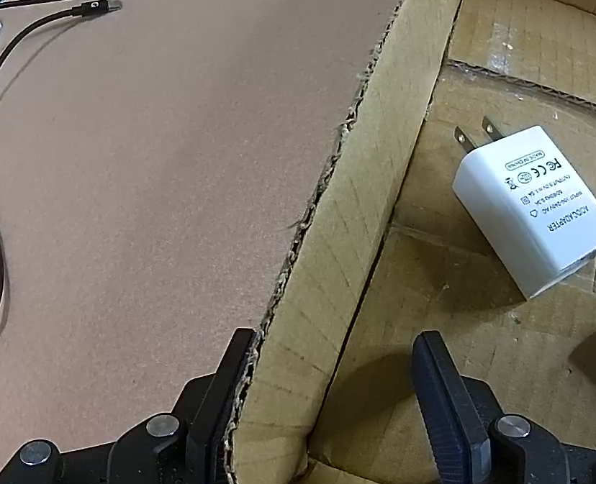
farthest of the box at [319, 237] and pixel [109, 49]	Pixel [109, 49].
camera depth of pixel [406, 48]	0.117 m.
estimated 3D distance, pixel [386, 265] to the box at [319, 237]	0.055 m.
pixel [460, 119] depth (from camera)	0.160 m.
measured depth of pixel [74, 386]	0.142 m.
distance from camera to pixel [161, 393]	0.139 m.
